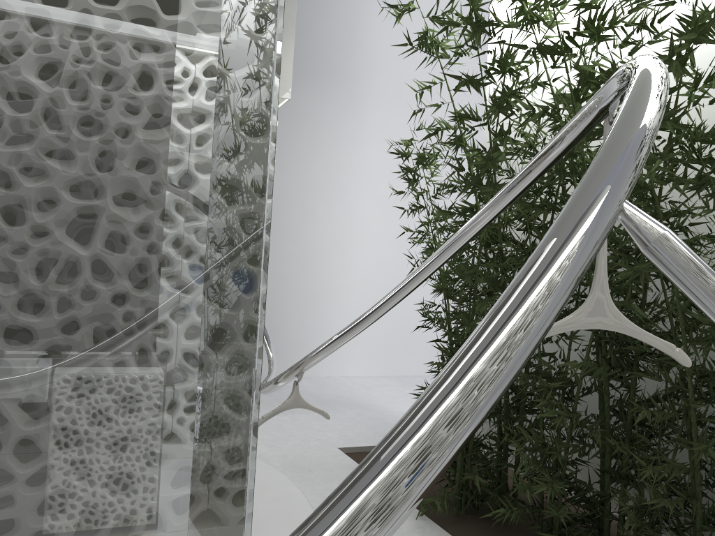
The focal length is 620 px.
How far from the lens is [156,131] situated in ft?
4.42

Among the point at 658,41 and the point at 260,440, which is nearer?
the point at 658,41

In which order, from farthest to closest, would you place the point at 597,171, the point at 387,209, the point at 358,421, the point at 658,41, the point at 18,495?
the point at 387,209, the point at 358,421, the point at 658,41, the point at 18,495, the point at 597,171

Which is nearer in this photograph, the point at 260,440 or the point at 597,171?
the point at 597,171

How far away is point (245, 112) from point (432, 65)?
28.5 ft

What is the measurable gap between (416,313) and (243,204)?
8189 mm

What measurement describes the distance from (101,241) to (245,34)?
57cm

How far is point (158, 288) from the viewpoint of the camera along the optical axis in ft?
4.44

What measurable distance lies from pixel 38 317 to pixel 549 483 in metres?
2.96

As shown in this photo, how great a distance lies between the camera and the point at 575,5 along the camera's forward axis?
12.0 ft

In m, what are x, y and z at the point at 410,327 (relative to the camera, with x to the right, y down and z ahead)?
(0.80, 0.91, 9.45)

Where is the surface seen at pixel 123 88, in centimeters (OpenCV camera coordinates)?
(-50, -38, 132)

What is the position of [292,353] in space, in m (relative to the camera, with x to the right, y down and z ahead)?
(-0.91, 1.20, 8.71)

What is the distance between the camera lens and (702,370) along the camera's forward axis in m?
3.08

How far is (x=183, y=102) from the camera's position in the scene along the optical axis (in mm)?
1369

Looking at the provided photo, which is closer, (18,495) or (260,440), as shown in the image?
(18,495)

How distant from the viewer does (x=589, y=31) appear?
10.9 feet

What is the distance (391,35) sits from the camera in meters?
9.25

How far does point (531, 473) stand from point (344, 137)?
6370 millimetres

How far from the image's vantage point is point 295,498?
11.9ft

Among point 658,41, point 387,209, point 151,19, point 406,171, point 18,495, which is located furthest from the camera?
point 387,209

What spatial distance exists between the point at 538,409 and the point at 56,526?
356 centimetres

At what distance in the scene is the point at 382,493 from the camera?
50cm
